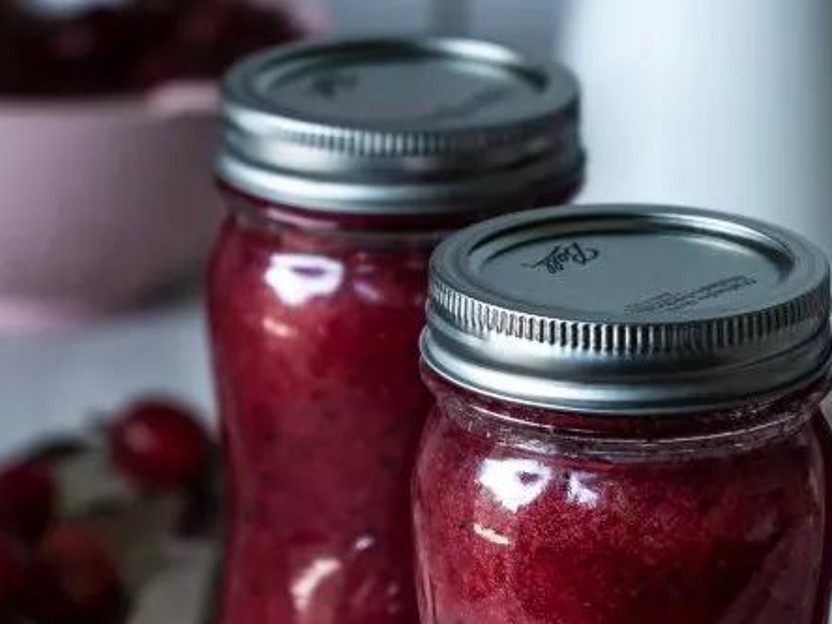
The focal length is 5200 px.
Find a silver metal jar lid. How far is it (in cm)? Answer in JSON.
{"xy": [630, 310], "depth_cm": 94.3}
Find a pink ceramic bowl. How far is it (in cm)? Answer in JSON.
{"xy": [0, 171], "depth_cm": 133.5}
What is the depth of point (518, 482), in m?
0.951
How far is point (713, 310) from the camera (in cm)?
94.0
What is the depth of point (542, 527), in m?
0.949
